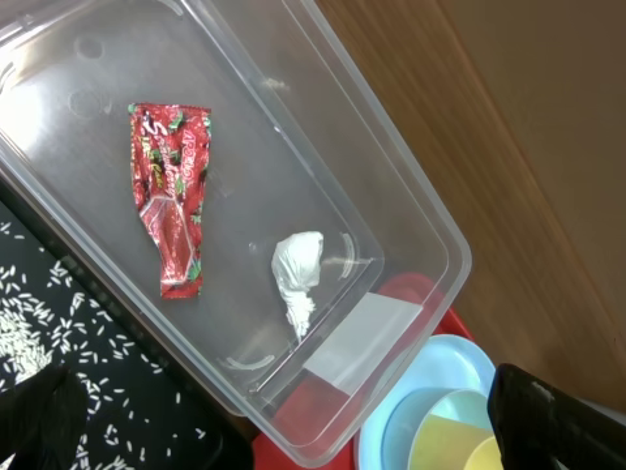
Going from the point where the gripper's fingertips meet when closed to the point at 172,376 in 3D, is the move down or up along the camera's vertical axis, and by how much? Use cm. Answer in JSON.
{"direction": "down", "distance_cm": 6.7}

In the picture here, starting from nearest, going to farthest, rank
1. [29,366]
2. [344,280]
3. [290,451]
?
[290,451]
[29,366]
[344,280]

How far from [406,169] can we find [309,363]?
0.523 feet

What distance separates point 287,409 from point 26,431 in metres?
0.260

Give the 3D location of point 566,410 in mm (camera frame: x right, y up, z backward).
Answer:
(42, -29, -73)

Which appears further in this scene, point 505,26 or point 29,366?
point 505,26

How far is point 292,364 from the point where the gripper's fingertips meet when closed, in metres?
0.255

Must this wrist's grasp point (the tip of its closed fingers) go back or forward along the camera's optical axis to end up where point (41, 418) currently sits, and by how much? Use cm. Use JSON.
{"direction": "back", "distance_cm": 1.8}

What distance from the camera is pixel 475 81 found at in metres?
0.483

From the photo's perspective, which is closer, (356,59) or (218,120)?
(218,120)

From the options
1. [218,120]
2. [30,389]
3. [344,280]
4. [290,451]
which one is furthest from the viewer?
[344,280]

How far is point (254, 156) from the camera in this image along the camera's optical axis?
34.2cm

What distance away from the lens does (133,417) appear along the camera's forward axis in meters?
0.283

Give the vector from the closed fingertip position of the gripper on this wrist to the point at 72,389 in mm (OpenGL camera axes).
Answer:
(-45, 0, 7)

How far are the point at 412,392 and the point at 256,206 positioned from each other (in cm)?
22.4

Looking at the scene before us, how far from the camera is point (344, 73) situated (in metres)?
0.271

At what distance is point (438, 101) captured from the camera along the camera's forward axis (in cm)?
45.4

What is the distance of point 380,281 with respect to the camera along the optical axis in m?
0.373

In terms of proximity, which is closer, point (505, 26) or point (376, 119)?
point (376, 119)

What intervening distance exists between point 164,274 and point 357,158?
16.4cm

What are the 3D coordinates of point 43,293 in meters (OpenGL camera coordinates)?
(-0.172, -0.037, -0.259)

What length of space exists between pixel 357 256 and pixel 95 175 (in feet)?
0.729

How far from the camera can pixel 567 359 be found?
0.543m

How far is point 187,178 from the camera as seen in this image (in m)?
0.295

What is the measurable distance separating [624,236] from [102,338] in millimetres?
546

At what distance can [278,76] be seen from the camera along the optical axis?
32.6 cm

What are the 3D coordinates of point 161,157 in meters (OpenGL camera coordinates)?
(-0.106, 0.054, -0.289)
